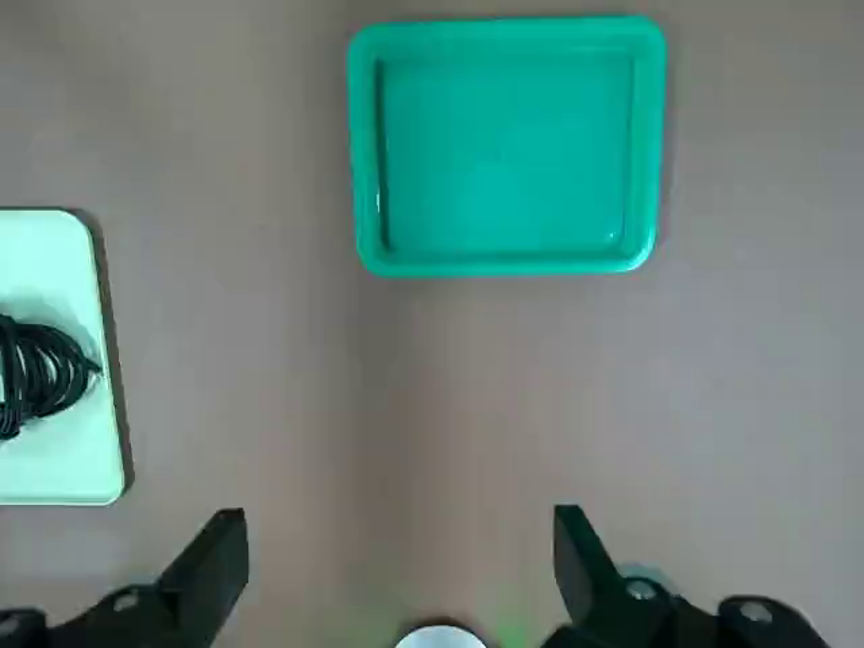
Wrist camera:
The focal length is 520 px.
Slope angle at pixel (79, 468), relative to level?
1°

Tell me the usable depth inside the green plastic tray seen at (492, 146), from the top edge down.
22mm

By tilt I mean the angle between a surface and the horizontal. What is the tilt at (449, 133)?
0°

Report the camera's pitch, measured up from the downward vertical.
12°

